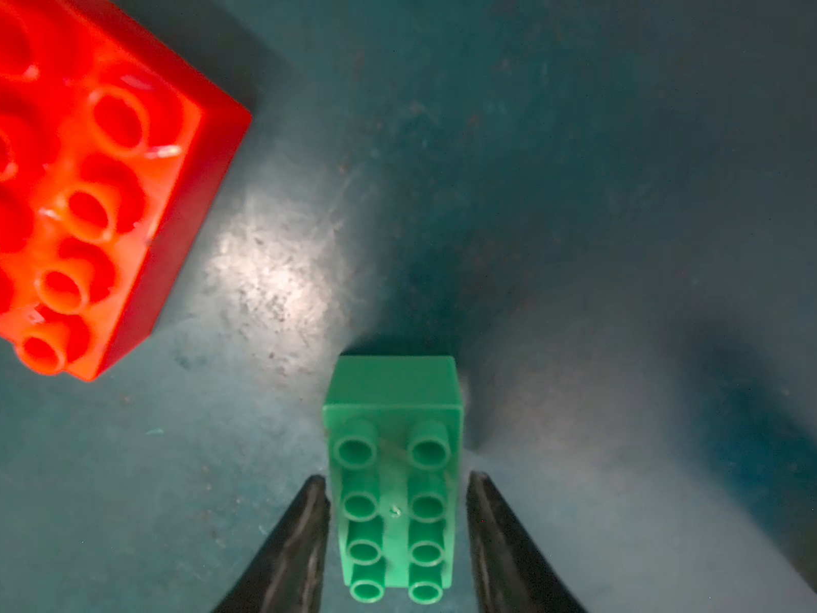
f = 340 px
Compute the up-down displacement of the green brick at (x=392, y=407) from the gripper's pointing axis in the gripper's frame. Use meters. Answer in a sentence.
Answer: In the wrist camera image, the vertical offset of the green brick from the gripper's pointing line is 0.033 m up.
